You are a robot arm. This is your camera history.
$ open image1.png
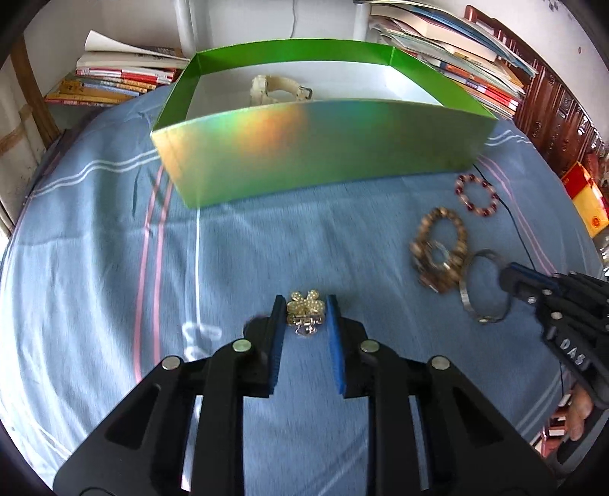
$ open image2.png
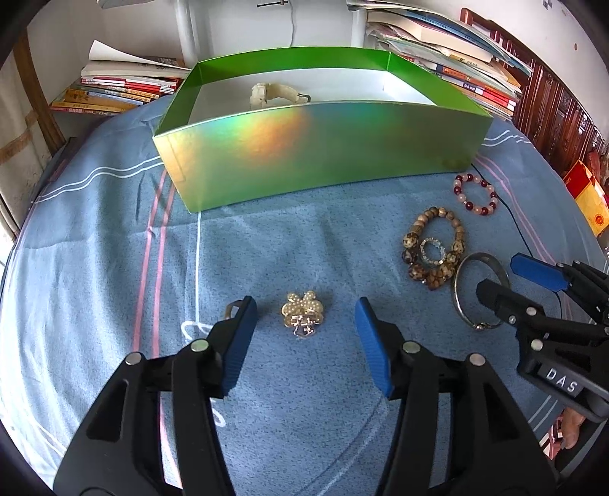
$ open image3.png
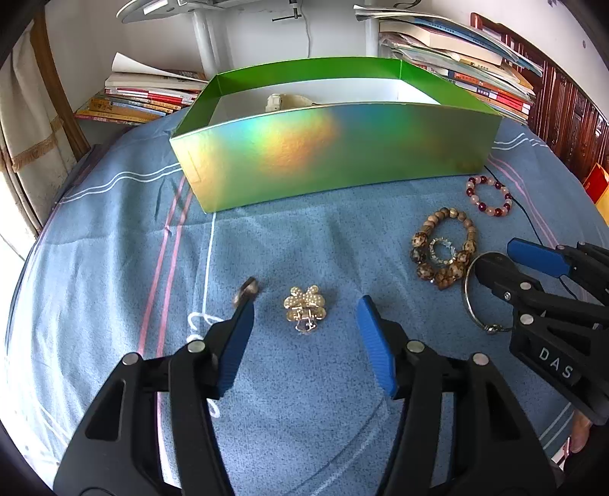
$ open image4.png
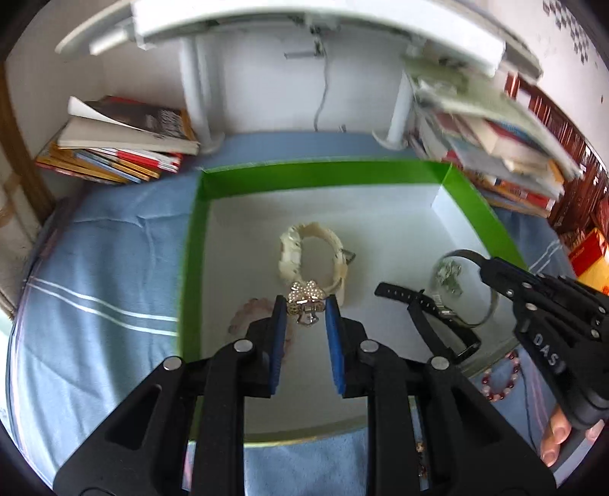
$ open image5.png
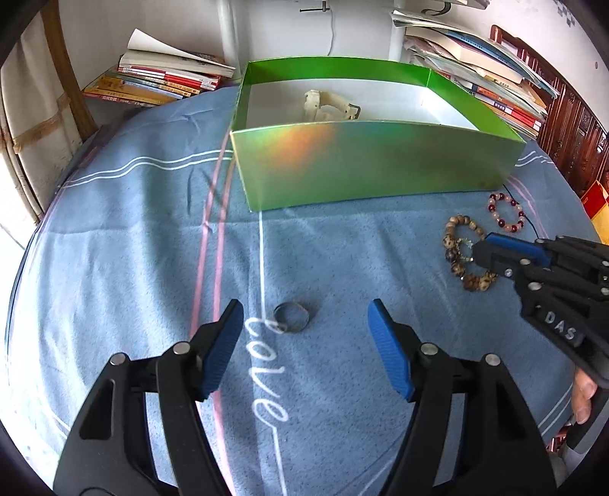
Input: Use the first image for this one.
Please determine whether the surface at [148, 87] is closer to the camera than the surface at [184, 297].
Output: No.
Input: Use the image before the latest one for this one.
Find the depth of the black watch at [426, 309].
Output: 18.4 centimeters.
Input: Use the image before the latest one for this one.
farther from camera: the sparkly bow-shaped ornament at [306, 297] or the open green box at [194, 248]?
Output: The open green box.
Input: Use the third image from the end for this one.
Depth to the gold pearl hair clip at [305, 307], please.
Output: 11.8 centimeters.
